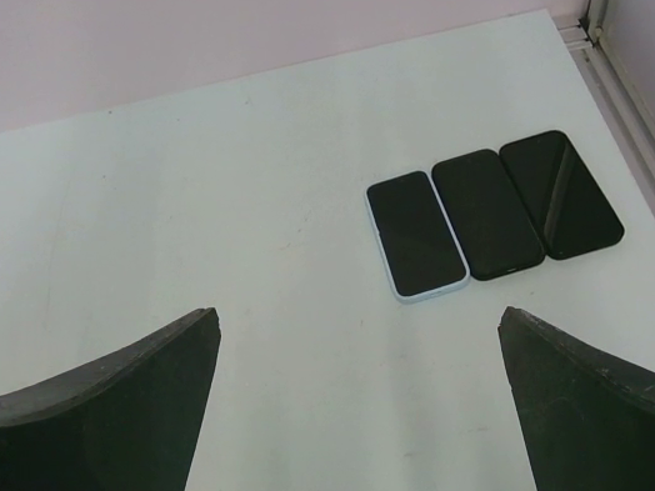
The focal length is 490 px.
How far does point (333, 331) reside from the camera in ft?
1.533

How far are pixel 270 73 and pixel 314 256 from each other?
0.320m

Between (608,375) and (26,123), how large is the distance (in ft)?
2.842

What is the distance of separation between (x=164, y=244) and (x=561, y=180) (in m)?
0.441

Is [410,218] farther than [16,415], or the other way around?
[410,218]

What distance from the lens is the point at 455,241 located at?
47.5 centimetres

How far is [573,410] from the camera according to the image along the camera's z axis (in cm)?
9.5

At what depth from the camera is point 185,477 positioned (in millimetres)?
125

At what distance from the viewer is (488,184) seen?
0.499 metres

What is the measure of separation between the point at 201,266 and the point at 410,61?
0.376 m

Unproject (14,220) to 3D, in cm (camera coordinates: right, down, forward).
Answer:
(-40.8, -3.2, 66.3)

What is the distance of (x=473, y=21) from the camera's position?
65.4 cm

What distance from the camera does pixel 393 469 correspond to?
0.388m

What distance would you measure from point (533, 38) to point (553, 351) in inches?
24.57

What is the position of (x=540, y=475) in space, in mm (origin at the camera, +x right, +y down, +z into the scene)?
(52, 56, 114)

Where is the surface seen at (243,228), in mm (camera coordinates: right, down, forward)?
(-95, -19, 563)

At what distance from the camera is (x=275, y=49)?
67.8 cm

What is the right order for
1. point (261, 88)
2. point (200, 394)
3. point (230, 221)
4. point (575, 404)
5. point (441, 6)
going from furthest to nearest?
point (261, 88) → point (441, 6) → point (230, 221) → point (200, 394) → point (575, 404)

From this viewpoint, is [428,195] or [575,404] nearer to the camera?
[575,404]

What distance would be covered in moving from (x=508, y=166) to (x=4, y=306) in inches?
23.25

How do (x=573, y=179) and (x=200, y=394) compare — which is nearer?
(x=200, y=394)

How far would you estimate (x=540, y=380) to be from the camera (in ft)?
0.373

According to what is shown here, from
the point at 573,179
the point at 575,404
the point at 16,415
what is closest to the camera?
the point at 16,415
